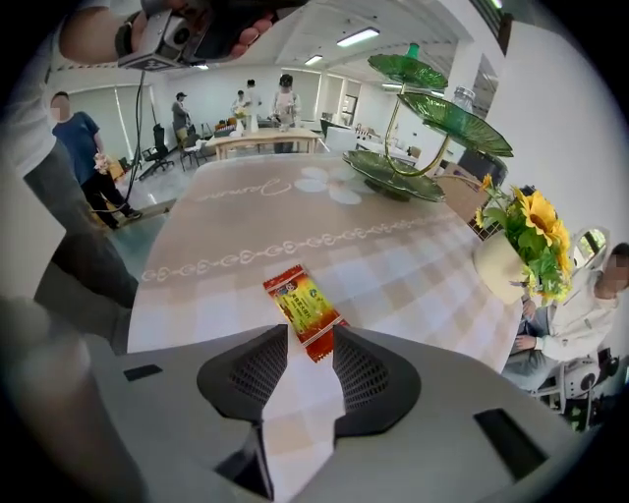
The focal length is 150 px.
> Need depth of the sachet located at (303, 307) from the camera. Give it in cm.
12.5 centimetres
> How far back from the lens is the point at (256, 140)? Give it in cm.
140.0 centimetres
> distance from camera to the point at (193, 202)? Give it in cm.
21.5 centimetres
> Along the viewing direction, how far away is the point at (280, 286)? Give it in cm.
13.6 centimetres
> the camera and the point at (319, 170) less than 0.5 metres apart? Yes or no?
Yes
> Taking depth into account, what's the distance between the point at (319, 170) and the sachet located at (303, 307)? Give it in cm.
32.6 centimetres
